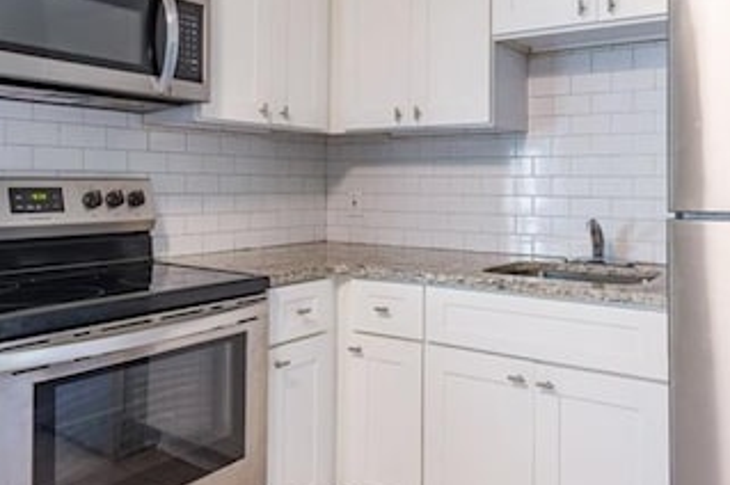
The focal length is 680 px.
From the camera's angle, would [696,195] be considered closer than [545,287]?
Yes

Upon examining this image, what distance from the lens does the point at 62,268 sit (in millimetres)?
2208

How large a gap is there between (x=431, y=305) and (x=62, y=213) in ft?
3.87

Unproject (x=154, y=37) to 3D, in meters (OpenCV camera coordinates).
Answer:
(-0.63, -0.63, 2.09)

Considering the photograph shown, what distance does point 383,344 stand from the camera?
2380 millimetres

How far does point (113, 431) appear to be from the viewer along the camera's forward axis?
1.79 m

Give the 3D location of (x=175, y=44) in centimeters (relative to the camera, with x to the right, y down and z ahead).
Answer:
(-57, -61, 210)

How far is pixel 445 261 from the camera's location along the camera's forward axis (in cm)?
249

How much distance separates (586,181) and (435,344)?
854mm

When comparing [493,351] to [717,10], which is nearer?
[717,10]

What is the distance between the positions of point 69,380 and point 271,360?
682 millimetres

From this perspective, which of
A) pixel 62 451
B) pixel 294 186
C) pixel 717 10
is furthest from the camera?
pixel 294 186

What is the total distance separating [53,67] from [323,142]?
4.96ft

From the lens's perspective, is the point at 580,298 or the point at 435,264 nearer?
the point at 580,298

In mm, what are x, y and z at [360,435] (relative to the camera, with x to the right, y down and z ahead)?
(-4, 670, 2480)

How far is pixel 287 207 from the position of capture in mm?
3072

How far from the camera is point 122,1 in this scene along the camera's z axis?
2.01 meters

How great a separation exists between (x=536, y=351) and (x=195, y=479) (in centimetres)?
101

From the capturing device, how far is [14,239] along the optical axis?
2.11 metres

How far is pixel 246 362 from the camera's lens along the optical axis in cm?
210

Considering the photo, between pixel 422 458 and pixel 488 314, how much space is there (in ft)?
1.84

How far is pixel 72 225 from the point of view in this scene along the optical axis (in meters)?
2.23

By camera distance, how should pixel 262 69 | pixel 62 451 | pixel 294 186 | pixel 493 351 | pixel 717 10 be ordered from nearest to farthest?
pixel 717 10 < pixel 62 451 < pixel 493 351 < pixel 262 69 < pixel 294 186
